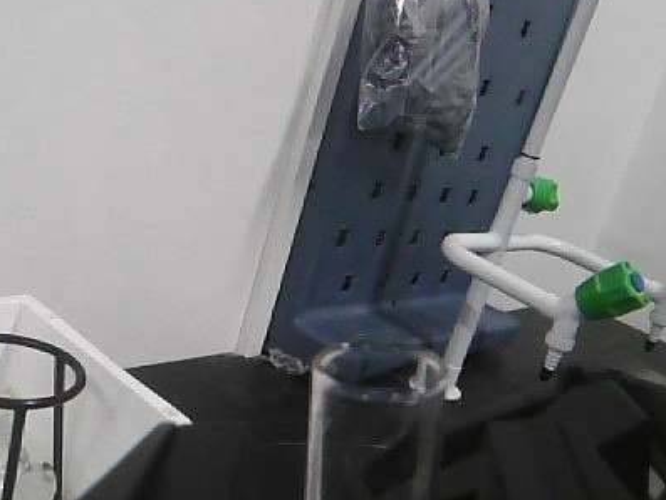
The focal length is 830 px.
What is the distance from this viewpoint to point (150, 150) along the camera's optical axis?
2.310ft

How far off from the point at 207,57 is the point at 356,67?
0.491 feet

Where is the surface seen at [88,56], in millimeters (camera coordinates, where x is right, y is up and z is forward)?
(-182, 144, 629)

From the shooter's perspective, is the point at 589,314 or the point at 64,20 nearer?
the point at 64,20

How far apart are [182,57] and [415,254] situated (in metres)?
0.422

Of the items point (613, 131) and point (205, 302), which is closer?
point (205, 302)

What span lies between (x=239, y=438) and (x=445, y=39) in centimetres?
73.4

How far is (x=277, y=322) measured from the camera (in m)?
0.870

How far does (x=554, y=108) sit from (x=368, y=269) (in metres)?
0.275

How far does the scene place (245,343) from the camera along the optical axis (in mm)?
876

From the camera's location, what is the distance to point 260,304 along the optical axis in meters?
0.868

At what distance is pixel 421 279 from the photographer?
1048mm

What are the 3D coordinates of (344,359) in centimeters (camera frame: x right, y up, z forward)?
(0.2, -1.8, 13.5)

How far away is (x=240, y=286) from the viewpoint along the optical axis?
85.6 cm

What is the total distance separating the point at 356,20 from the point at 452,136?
168 mm

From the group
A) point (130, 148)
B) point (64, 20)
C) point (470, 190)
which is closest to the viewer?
point (64, 20)

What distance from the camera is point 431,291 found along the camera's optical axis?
42.43 inches

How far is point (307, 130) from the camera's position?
815mm

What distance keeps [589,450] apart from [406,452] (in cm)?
2.7

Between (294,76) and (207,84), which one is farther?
(294,76)

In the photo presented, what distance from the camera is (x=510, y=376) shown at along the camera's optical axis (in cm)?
105.4

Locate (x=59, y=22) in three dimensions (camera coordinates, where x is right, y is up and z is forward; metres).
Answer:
(-0.194, 0.161, 0.603)

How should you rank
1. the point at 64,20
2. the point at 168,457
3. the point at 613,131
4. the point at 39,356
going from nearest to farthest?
the point at 168,457 < the point at 39,356 < the point at 64,20 < the point at 613,131
